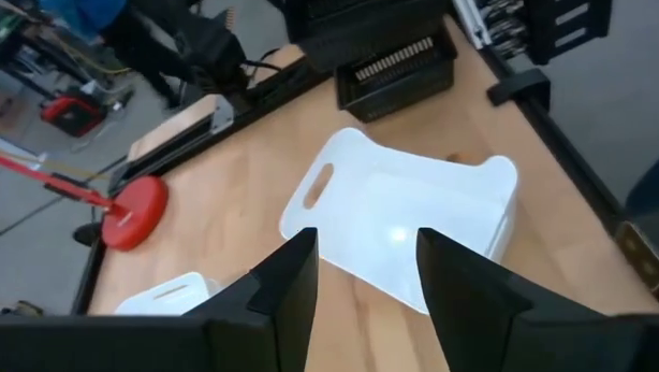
Please compare the spot at pixel (260, 244) and the spot at pixel (529, 112) and say which is nearer to the camera.
the spot at pixel (529, 112)
How far away from the viewer does the spot at pixel (462, 138) sit?
0.39 meters
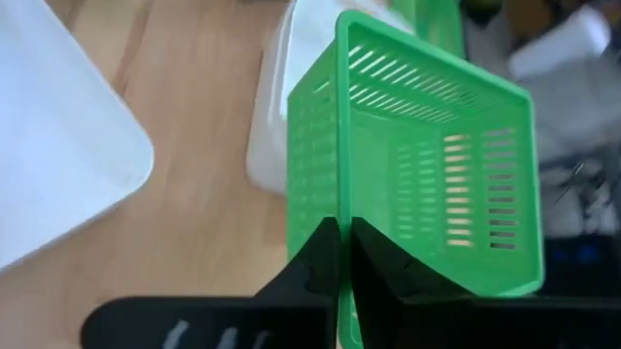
Please compare the spot at pixel (365, 86) and the spot at pixel (137, 24) and say which is nearer to the camera.
the spot at pixel (365, 86)
How far away from the viewer does the spot at pixel (177, 276) sit?
0.25 meters
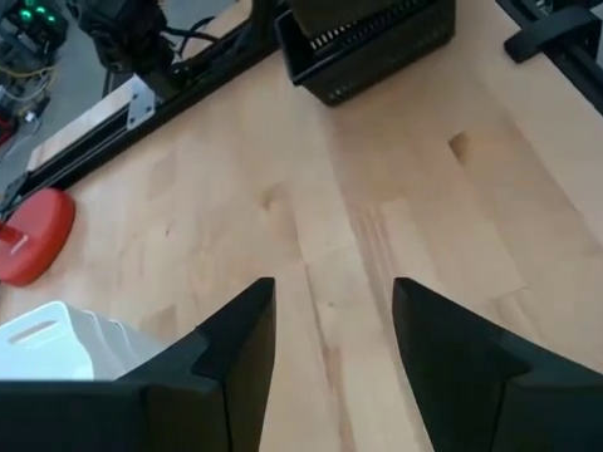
Please compare the spot at pixel (406, 345) and the spot at pixel (324, 422) and say which is nearer to the camera.
the spot at pixel (406, 345)
How far away from the viewer does the spot at pixel (562, 339) sit?
0.22 meters
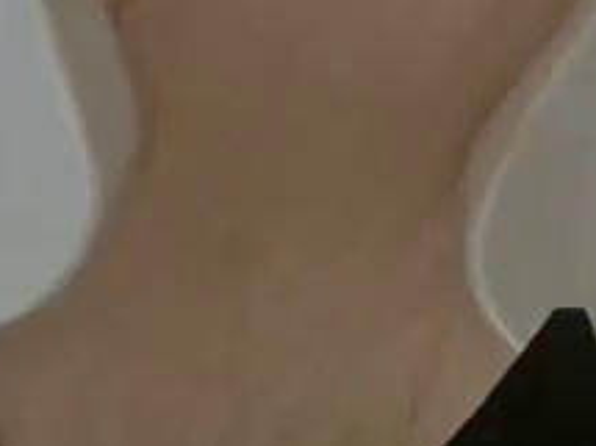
Please compare the spot at pixel (594, 425) and the spot at pixel (309, 164) and say which is nearer to the camera.
the spot at pixel (594, 425)
How far away from the viewer does the spot at pixel (353, 419) sit?
0.25 meters
